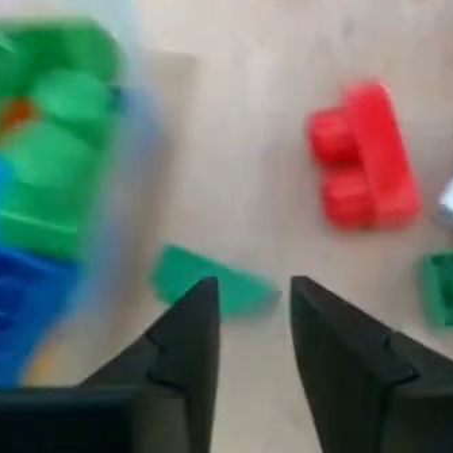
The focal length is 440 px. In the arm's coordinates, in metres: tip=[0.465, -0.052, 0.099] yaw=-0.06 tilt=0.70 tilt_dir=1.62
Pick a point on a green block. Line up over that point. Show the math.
Green block: at (238, 291)
Where the gripper would land: (253, 327)
Error right in the image ~ -0.006 m
Error up in the image ~ 0.017 m
Image right, in the arm's axes = (cos(yaw), sin(yaw)) = (cos(-0.06), sin(-0.06)) = (0.998, -0.060)
Image up, in the arm's axes = (-sin(yaw), cos(yaw)) = (0.060, 0.998)
Move = error right * image right + error up * image up = -0.006 * (0.998, -0.060) + 0.017 * (0.060, 0.998) = (-0.005, 0.017) m
Goal = tip + move = (0.465, -0.052) + (-0.005, 0.017) = (0.460, -0.035) m
Distance to move = sqrt((-0.005)**2 + 0.017**2) = 0.018 m
Lined up before moving (within 0.02 m)? 0.018 < 0.02, so yes
